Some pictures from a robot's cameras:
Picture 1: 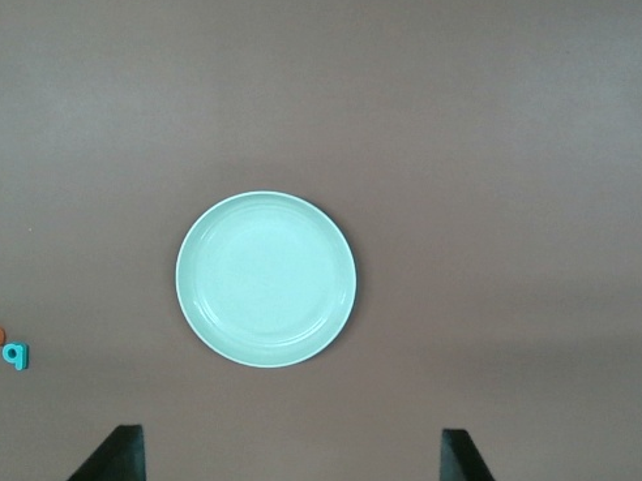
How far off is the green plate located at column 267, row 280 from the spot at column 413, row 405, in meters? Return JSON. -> {"value_m": 0.227}
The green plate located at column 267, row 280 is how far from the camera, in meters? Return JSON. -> {"value_m": 0.572}
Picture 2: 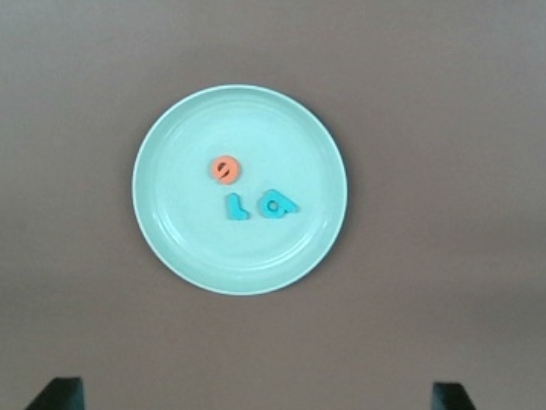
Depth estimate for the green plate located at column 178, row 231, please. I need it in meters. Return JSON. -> {"value_m": 0.577}
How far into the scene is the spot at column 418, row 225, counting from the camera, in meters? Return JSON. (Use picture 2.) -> {"value_m": 0.567}
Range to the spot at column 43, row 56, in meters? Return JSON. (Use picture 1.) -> {"value_m": 0.561}
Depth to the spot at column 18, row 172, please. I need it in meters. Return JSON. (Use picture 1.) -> {"value_m": 0.579}
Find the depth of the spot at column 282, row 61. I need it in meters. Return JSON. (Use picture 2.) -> {"value_m": 0.545}
